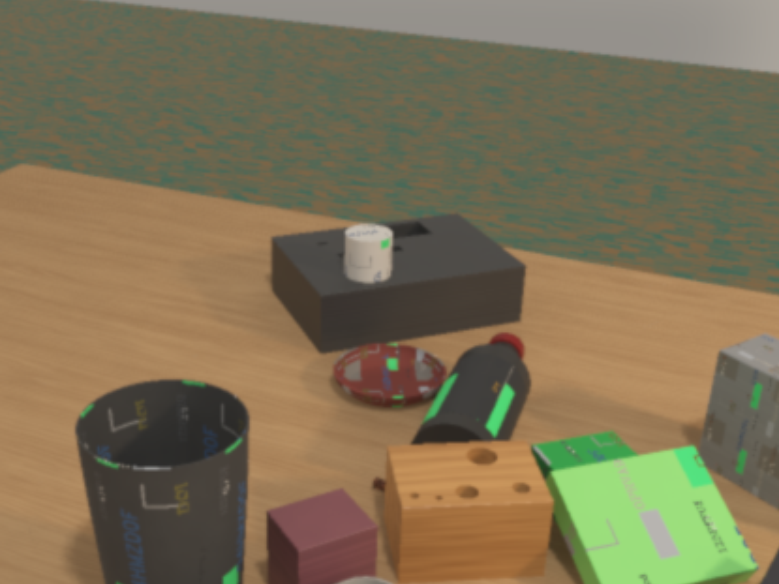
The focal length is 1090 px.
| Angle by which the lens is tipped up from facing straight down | 65 degrees |
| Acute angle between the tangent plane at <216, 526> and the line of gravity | 4 degrees |
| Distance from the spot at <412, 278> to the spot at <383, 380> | 10.2 centimeters |
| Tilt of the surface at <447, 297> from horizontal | 90 degrees |
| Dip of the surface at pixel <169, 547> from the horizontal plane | 86 degrees |
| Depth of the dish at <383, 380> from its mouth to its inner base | 1.4 centimeters |
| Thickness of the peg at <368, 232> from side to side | 4.0 centimeters |
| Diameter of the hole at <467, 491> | 1.4 centimeters |
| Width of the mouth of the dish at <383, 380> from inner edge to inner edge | 8.5 centimeters |
